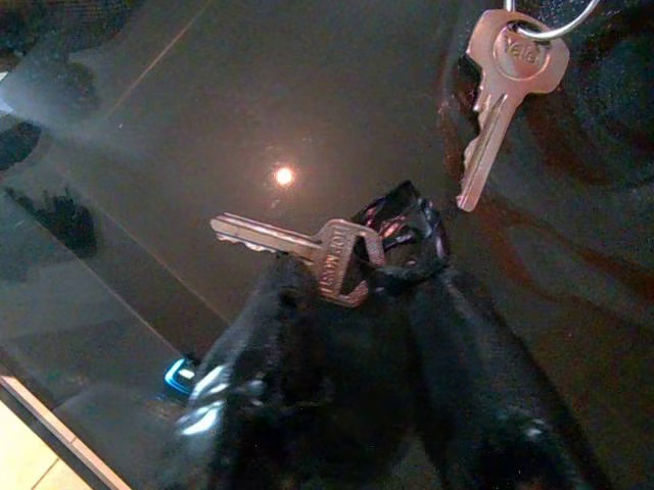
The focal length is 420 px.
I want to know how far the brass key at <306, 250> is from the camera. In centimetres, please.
roughly 10.5cm
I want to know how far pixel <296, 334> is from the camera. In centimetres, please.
roughly 7.6cm
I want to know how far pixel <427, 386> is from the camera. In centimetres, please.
roughly 7.6cm
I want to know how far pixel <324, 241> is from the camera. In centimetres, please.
roughly 10.5cm
